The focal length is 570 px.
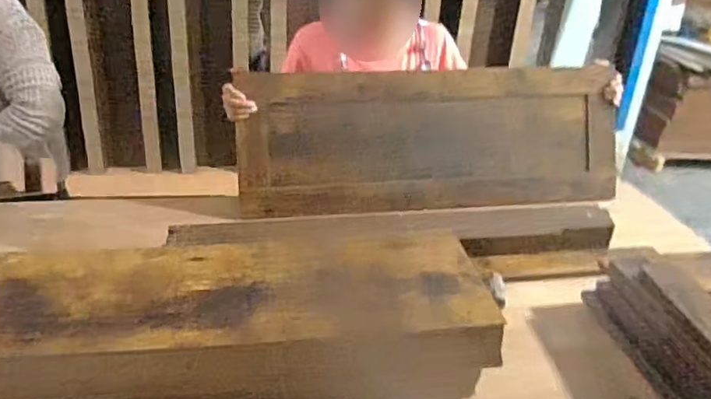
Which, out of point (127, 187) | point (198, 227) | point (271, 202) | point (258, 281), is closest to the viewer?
point (258, 281)

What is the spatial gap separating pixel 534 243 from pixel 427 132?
33.6 cm

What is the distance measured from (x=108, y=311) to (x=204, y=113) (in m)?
1.813

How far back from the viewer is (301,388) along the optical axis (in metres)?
0.718

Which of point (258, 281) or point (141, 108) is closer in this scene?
point (258, 281)

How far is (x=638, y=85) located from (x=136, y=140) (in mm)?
2145

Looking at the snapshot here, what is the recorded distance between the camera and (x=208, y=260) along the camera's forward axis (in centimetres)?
70.9

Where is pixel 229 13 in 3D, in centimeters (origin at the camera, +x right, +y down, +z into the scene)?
(-48.8, -72.0, 216.9)

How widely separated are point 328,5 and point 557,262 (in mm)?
1448

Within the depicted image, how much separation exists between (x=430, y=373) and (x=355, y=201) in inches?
24.40

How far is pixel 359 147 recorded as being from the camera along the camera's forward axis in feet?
4.097

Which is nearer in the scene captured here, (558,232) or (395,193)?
(558,232)

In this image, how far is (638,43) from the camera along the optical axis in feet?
8.016

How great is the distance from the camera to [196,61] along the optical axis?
2.228m

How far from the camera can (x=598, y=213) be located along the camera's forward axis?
1.158m

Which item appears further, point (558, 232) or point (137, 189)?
point (137, 189)

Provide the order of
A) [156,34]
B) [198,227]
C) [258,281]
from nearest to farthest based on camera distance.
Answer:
[258,281], [198,227], [156,34]

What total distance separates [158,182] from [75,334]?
5.121 feet

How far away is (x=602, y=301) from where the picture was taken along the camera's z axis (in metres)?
0.969

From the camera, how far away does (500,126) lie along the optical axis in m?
1.305

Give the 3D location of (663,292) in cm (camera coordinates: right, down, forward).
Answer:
(43.1, 12.9, 84.0)

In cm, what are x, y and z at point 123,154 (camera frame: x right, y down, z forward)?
(-97.7, -19.0, 235.1)

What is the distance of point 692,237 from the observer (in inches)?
46.59
